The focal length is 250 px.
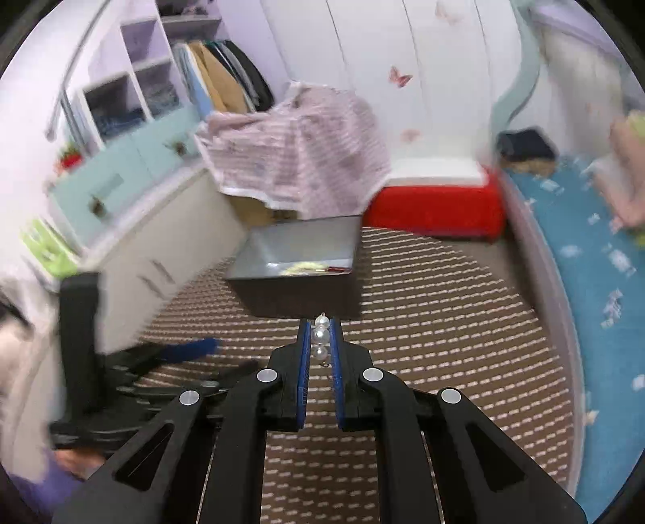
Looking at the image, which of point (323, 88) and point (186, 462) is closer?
point (186, 462)

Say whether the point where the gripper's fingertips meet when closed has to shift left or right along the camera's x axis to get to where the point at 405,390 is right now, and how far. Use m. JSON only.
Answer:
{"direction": "right", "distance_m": 0.025}

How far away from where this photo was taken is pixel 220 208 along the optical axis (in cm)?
100.2

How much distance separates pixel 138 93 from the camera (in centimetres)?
60.7

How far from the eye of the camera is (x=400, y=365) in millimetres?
205

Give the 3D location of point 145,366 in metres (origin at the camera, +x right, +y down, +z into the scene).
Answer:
(-0.140, 0.079, 0.155)

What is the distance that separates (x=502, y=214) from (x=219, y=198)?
1.37m

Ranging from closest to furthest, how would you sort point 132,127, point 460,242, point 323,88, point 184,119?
point 132,127 < point 184,119 < point 323,88 < point 460,242

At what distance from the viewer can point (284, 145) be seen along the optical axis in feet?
2.38

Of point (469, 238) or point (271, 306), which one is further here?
point (469, 238)

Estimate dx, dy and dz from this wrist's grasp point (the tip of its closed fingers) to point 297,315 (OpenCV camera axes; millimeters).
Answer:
(-24, 15, 144)

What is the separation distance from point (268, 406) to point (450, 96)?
1512 mm

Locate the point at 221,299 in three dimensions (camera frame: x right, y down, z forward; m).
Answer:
(-0.139, 0.045, 0.341)

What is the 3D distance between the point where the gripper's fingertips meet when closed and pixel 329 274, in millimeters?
94

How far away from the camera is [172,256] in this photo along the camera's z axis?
2.617 ft

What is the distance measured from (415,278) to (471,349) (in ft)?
0.35

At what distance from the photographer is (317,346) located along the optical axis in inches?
4.69

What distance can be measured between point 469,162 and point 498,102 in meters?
0.42

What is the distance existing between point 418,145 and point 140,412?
5.161 feet

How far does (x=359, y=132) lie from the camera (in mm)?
1011

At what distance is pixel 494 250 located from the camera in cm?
111.8

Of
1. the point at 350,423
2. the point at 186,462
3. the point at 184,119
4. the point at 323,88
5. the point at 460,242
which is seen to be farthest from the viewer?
the point at 460,242

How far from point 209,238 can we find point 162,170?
0.36 meters

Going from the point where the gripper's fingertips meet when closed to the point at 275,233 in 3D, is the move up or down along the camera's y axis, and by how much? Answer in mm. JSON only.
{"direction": "up", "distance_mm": 82}

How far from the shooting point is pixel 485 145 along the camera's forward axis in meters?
1.07

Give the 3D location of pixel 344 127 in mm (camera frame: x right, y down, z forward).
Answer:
(115, -605, 942)

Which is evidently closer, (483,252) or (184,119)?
(184,119)
